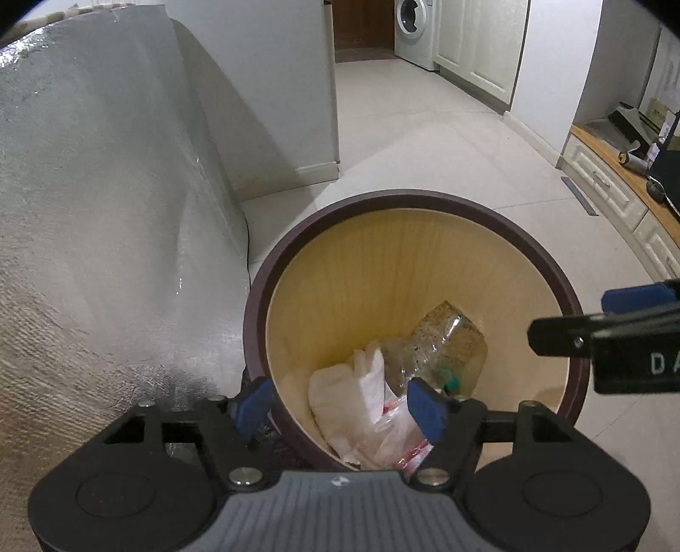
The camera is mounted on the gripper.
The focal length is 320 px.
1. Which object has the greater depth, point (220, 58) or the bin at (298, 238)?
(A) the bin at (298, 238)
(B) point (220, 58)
(B) point (220, 58)
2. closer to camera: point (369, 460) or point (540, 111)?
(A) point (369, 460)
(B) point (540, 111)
(A) point (369, 460)
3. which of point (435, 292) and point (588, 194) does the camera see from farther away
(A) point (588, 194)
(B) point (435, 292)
(A) point (588, 194)
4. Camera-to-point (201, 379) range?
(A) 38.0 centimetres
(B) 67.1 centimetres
(A) 38.0 centimetres
